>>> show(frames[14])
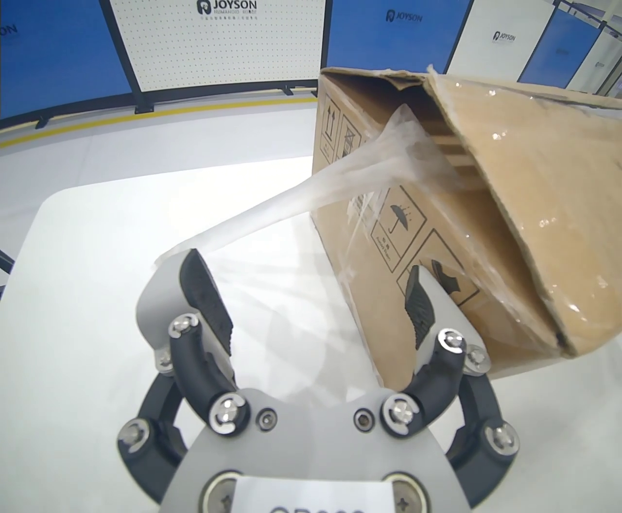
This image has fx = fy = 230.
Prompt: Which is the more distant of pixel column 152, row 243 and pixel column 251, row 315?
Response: pixel column 152, row 243

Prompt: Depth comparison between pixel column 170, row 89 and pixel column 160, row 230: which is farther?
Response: pixel column 170, row 89

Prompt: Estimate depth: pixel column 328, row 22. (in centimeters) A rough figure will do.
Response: 174 centimeters

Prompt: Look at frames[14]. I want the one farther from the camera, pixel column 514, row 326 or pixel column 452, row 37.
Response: pixel column 452, row 37

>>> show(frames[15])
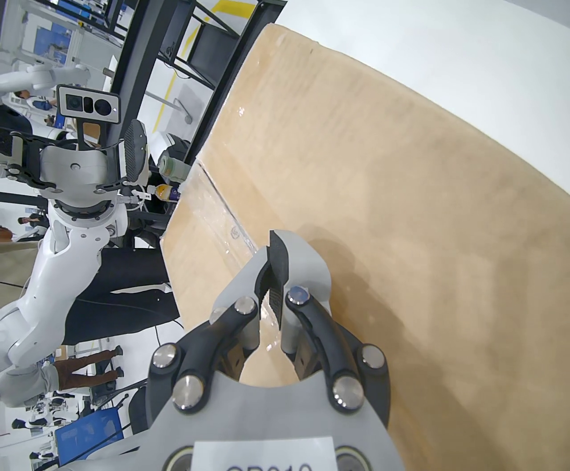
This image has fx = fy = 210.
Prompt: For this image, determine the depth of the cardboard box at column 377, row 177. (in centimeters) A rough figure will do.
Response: 10 centimeters

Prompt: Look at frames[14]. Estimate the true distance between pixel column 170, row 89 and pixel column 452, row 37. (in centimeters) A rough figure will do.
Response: 273 centimeters

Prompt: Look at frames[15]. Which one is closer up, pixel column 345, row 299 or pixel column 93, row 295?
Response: pixel column 345, row 299

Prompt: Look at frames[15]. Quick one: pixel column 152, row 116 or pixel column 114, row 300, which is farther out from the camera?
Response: pixel column 152, row 116

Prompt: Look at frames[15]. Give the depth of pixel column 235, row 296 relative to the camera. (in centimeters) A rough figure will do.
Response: 9 centimeters

